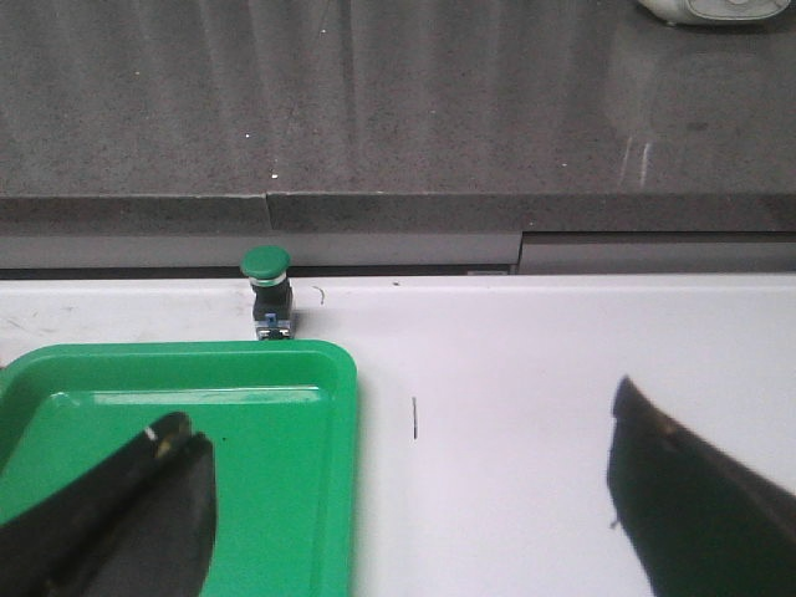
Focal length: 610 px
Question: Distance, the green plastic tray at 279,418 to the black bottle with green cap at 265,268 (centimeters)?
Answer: The straight-line distance between the green plastic tray at 279,418 and the black bottle with green cap at 265,268 is 11.5 cm.

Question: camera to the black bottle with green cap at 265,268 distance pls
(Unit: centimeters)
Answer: The black bottle with green cap at 265,268 lies at roughly 47.5 cm from the camera.

